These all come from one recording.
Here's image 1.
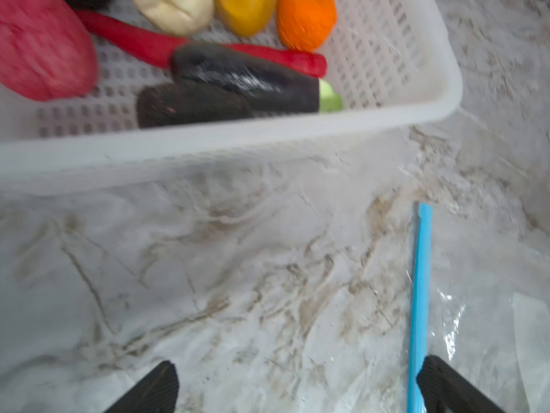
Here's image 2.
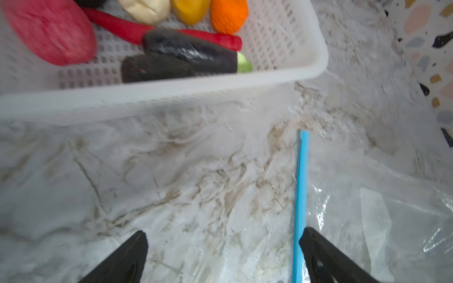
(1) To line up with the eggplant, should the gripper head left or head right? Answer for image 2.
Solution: left
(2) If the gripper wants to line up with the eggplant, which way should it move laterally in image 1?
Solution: left
